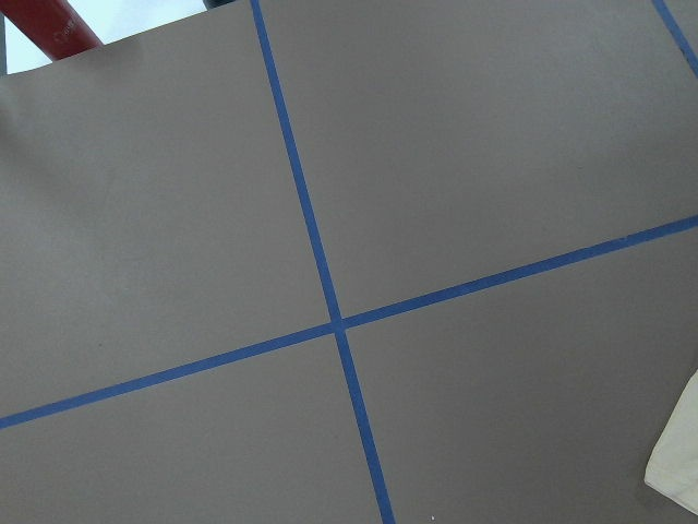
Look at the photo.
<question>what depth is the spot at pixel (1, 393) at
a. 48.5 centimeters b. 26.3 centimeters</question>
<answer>a</answer>
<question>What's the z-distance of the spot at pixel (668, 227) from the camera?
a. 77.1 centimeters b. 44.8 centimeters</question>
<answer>b</answer>
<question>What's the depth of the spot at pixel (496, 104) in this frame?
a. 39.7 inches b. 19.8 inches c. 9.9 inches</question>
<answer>b</answer>
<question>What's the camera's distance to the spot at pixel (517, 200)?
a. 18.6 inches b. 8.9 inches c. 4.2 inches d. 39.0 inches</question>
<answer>a</answer>
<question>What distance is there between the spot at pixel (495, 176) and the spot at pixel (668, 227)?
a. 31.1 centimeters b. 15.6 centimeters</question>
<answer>b</answer>
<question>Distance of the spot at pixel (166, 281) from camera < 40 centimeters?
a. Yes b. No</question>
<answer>b</answer>
